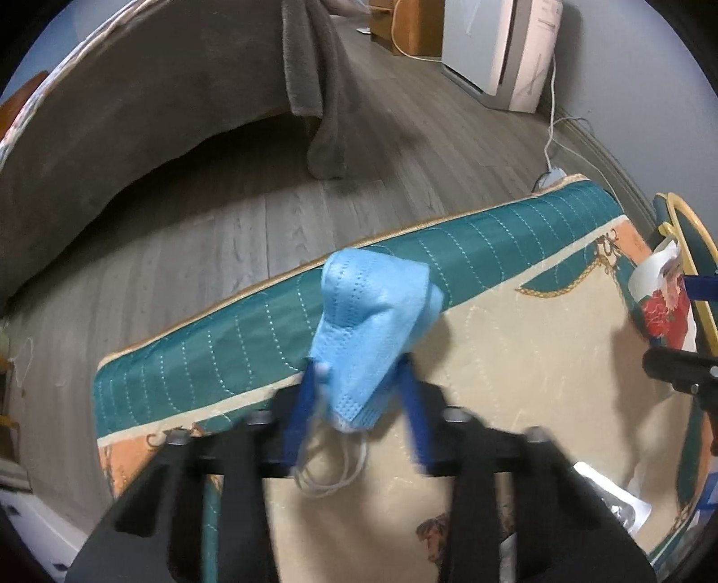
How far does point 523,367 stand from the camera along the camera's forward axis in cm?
13.1

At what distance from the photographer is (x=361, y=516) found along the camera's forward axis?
106mm

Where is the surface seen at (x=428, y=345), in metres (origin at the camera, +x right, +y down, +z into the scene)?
(0.035, 0.025, 0.137)

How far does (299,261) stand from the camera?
44.5 centimetres

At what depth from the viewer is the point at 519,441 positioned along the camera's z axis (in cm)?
6.5

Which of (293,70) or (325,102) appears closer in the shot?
(293,70)

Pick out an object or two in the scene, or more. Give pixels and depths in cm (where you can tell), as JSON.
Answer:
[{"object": "grey blanket", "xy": [134, 112]}, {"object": "patterned mat", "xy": [516, 341], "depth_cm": 13.6}, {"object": "foil wrapper", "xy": [615, 498]}, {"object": "light blue face mask", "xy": [372, 323], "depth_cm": 11.0}]

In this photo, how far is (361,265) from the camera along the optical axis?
0.368ft

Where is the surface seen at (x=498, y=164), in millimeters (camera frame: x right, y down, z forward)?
(328, -312, 541)

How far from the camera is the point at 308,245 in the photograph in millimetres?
458

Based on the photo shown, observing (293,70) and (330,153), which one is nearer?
(293,70)

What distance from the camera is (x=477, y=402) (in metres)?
0.126

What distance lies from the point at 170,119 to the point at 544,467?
627 millimetres

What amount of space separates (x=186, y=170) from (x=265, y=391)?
2.449 feet

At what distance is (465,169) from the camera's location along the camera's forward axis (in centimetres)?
53.1

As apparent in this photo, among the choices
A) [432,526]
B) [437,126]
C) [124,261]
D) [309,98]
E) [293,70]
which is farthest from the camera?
[437,126]

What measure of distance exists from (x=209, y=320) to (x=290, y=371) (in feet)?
0.201

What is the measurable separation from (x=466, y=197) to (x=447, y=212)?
0.066 m
